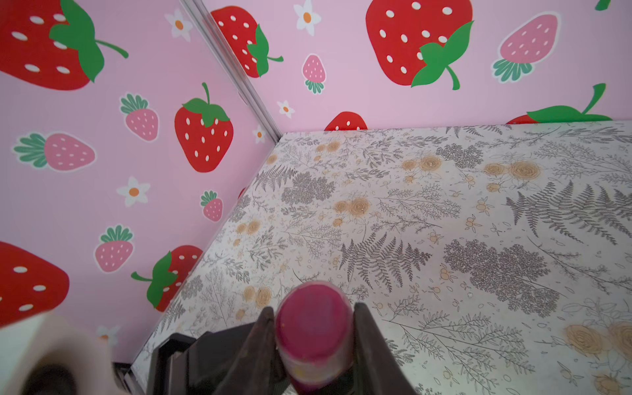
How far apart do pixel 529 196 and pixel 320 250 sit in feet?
1.192

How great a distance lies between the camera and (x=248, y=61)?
0.656 metres

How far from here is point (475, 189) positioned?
0.398m

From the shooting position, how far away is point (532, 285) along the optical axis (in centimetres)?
29.3

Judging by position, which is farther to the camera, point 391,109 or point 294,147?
point 294,147

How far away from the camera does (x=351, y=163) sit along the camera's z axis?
566 mm

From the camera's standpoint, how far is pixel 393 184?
1.561ft

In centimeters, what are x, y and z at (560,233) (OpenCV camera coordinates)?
(35.3, 5.3, 31.3)

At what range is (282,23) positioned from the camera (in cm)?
53.4

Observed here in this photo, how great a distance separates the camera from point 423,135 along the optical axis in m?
0.524

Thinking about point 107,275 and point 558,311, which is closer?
point 558,311

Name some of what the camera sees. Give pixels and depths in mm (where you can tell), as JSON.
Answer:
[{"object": "tabletop", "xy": [478, 205], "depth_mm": 379}, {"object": "paint jar", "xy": [313, 329]}]

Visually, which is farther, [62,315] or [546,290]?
[62,315]

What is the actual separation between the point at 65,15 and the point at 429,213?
29.00 inches

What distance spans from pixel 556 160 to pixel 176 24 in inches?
32.55

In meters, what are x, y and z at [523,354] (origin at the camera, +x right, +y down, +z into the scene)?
(0.251, 0.177, 0.262)

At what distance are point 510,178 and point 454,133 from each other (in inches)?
5.83

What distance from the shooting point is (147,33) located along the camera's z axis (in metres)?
0.491
